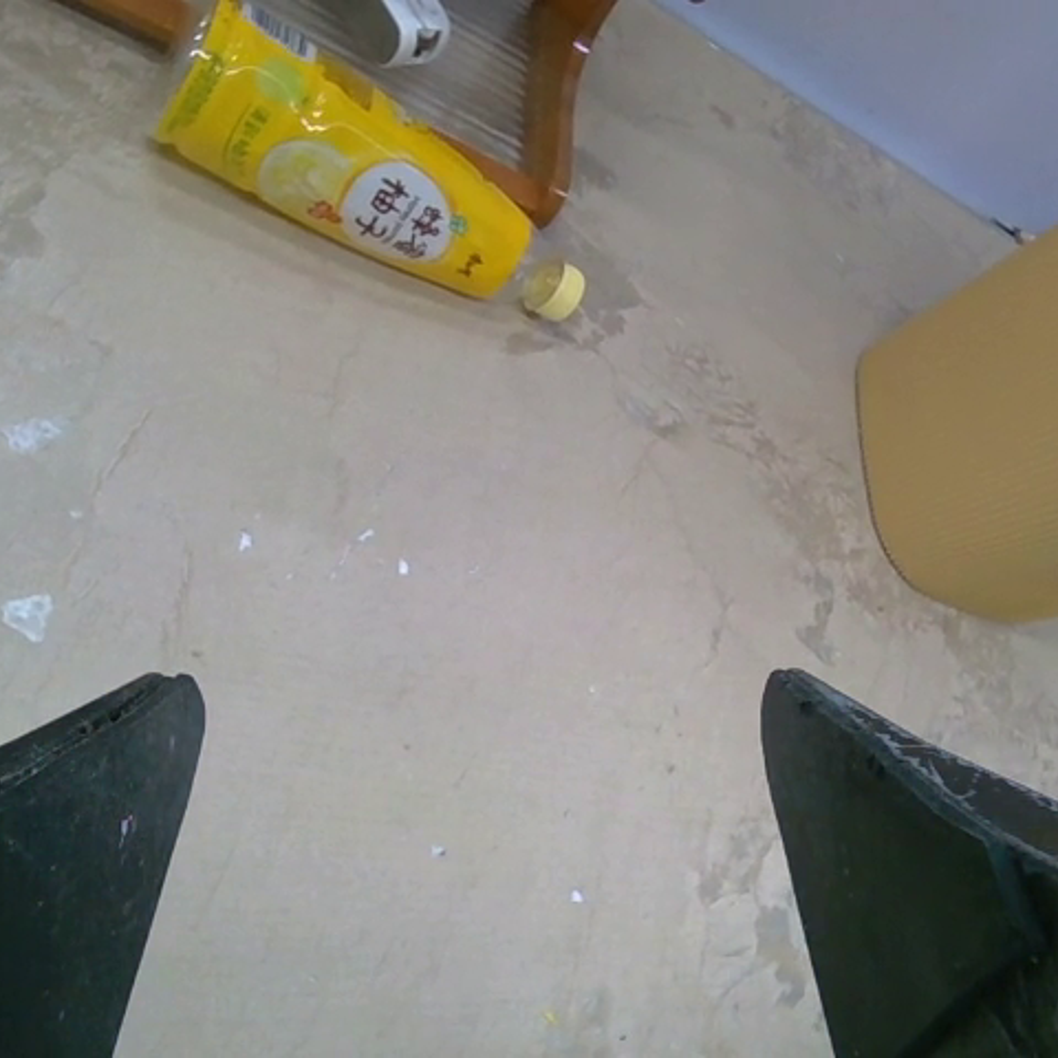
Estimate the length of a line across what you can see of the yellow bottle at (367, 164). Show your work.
Physical size: about 21.2 cm
Endpoints: (185, 63), (584, 285)
Size in pixels = sqrt((584 - 185)^2 + (285 - 63)^2) = 457 px
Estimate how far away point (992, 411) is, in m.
0.559
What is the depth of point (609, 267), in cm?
56.2
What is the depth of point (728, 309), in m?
0.615
